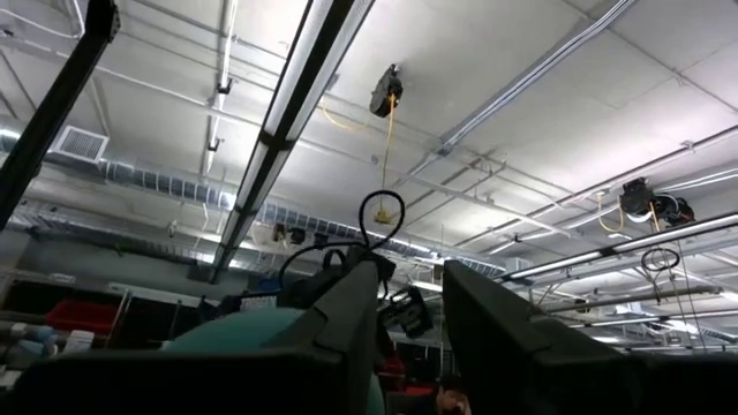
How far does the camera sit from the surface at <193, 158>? The z-distance from the camera to the surface at <193, 158> is 3.61 m.
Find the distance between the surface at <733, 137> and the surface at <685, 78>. The distance from the surface at <733, 137> to the surface at <685, 78> is 0.78 m.
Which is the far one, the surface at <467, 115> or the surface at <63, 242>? Comparing how far the surface at <467, 115> and the surface at <63, 242> are from the camera, the farther is the surface at <63, 242>.
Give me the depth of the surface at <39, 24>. Measured from the camera, the surface at <39, 24> is 2.41 m away.
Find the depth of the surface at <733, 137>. The z-distance from the camera to the surface at <733, 137> is 2.63 m.
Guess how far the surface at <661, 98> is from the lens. The photo places the surface at <661, 98> at a depth of 2.44 m.
